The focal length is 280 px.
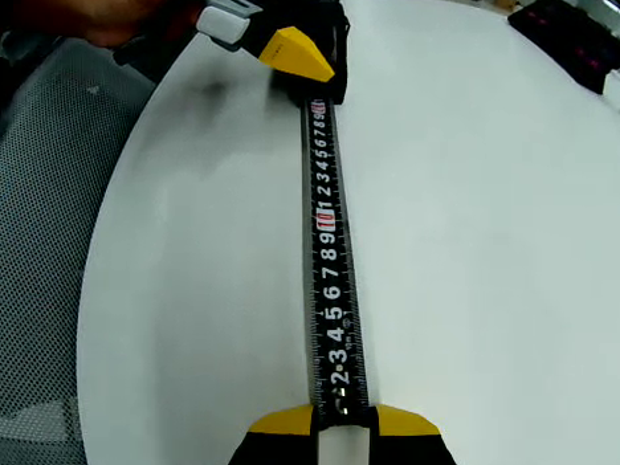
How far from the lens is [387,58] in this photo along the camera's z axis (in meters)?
0.235

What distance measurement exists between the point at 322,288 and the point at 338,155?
0.087 m

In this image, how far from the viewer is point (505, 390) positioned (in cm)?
10.3

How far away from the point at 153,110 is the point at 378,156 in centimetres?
25.3

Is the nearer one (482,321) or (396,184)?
(482,321)

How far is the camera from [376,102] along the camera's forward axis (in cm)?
20.4

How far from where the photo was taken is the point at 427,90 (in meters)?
0.204

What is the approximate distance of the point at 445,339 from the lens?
121mm

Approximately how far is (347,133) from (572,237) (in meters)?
0.178

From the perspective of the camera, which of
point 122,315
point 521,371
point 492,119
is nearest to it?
point 521,371

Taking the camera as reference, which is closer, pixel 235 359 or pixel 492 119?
pixel 235 359

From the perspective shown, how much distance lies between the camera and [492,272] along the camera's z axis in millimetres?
132

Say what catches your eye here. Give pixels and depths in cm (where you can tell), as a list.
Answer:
- case (334, 68)
- blade (331, 274): 12.6 cm

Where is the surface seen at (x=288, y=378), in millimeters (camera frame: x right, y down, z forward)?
(-12, 72, 126)

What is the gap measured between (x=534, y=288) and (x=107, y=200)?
329 millimetres

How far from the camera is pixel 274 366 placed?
0.130 meters

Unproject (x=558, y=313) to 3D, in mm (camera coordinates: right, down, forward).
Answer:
(146, 44, 113)

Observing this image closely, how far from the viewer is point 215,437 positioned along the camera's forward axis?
0.116 m
